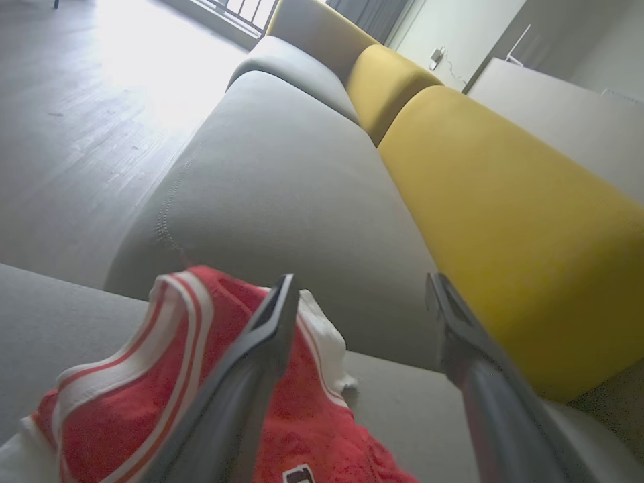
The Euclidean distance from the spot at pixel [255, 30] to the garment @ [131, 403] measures 298.4 cm.
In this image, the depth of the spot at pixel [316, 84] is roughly 144.8 cm.
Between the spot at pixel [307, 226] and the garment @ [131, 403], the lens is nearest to the garment @ [131, 403].
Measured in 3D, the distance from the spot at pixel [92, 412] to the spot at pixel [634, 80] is 151.0 cm.
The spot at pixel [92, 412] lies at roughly 18.3 cm from the camera.
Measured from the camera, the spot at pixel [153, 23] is 196.9 cm away.
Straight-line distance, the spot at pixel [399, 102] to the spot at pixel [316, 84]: 38.9 cm.
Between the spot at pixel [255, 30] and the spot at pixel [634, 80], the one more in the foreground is the spot at pixel [634, 80].
